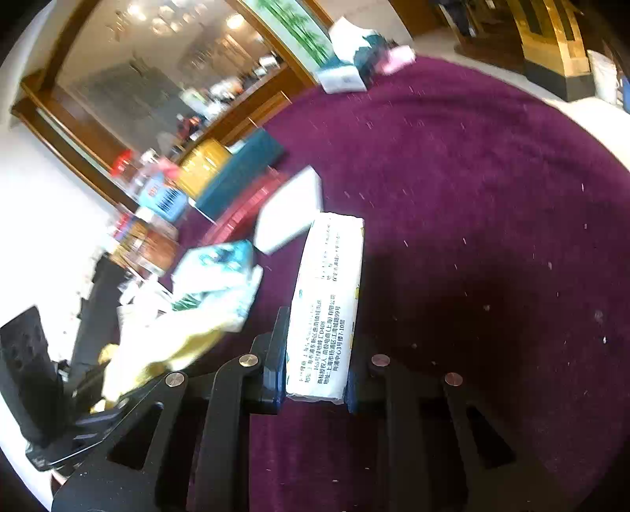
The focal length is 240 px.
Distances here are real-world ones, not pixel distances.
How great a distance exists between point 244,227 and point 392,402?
0.247 metres

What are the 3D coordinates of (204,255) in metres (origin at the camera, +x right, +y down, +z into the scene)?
(-0.110, -0.003, 0.231)

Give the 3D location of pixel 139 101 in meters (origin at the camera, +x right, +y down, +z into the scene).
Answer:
(-1.001, -0.910, 0.919)

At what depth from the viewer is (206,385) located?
0.072 meters

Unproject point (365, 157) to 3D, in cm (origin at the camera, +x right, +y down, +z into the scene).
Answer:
(5.4, -10.3, 23.0)

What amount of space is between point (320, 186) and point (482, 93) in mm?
224

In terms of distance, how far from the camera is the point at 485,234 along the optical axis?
12.0 centimetres

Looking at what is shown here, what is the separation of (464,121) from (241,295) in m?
0.267

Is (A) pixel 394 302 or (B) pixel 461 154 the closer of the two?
(A) pixel 394 302

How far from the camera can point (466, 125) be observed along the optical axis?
0.170 meters

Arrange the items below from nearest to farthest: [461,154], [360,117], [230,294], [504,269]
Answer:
[504,269]
[461,154]
[230,294]
[360,117]

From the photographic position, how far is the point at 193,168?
335mm

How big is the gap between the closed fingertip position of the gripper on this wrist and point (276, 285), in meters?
0.083

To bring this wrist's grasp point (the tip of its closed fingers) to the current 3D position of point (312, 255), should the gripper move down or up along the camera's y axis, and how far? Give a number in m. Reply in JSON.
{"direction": "up", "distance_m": 0.038}

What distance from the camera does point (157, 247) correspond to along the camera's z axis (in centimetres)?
38.4

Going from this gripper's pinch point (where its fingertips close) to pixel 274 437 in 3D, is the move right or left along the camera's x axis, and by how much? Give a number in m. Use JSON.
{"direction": "left", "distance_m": 0.026}

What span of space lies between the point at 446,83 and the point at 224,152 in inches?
13.84

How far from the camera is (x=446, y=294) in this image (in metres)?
0.119

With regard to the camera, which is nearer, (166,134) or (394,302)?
(394,302)

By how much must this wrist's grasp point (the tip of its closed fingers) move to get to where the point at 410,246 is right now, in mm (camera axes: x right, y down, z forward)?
(63, -44, 20)

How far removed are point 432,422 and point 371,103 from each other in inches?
14.41

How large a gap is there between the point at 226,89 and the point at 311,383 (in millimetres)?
1263

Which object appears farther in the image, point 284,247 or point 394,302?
point 284,247

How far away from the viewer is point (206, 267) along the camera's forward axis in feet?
0.721

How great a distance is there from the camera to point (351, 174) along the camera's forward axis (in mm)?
228

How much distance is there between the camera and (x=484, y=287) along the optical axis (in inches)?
4.21

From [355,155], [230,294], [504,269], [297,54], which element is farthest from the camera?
[297,54]
